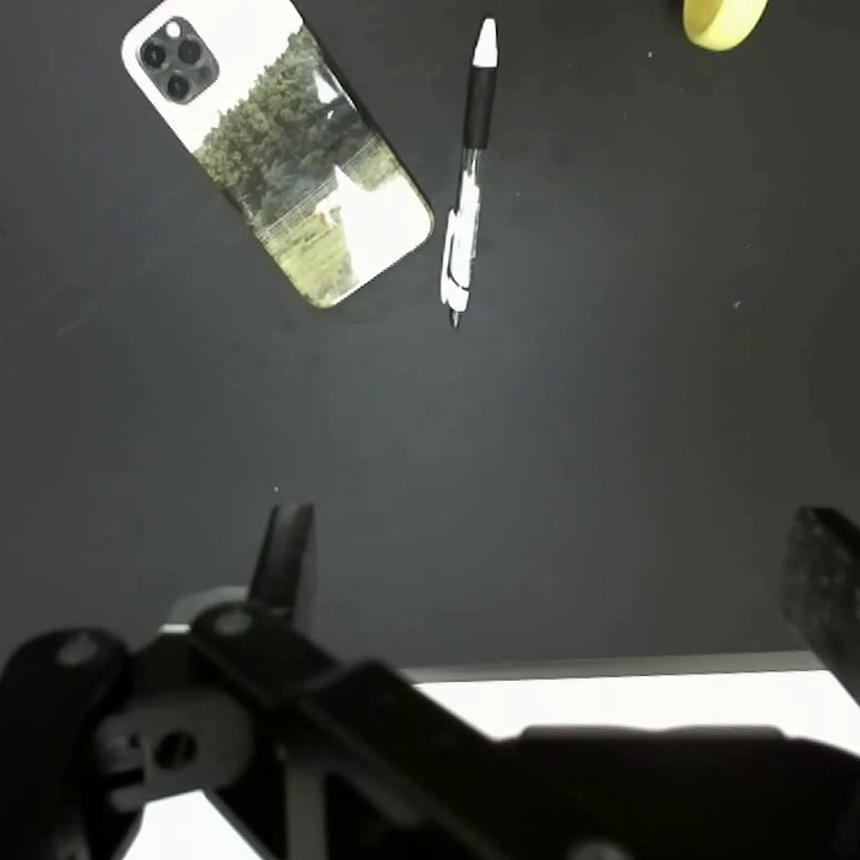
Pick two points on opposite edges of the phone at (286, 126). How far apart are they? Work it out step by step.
True size: about 7.2 cm
Endpoints: (215, 181), (342, 85)
Apparent size = sqrt((342 - 215)^2 + (181 - 85)^2) = 159 px
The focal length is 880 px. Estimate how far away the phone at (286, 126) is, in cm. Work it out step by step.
Distance = focal length * true size / apparent size = 880 * 7.2 / 159 = 39.8 cm
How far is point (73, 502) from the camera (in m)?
0.48
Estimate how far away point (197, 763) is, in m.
0.12
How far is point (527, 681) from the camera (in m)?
0.55
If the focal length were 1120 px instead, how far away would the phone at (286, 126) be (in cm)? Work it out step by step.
Distance = focal length * true size / apparent size = 1120 * 7.2 / 159 = 50.7 cm
